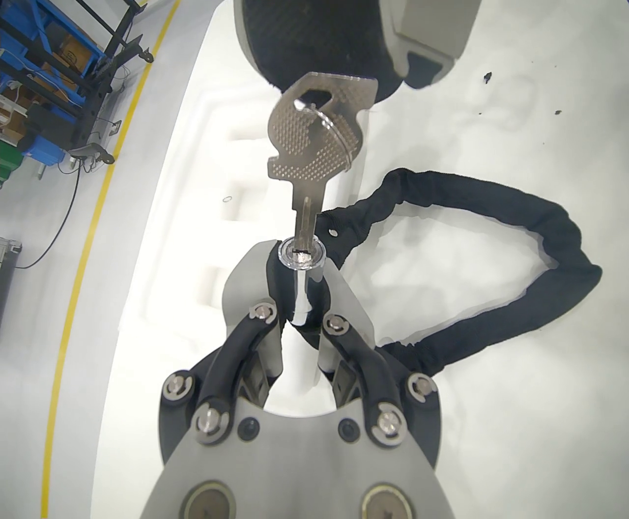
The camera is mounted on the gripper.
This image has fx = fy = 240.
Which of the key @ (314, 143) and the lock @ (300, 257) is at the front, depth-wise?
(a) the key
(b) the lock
a

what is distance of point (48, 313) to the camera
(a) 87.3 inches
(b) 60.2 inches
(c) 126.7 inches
b

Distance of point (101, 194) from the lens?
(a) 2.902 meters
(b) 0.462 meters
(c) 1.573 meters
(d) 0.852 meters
c

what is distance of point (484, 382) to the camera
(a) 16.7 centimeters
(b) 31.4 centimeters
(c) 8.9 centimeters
a

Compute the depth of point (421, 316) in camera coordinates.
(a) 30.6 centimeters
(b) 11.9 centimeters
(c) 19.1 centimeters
c

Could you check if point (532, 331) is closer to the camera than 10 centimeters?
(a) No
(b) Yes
a

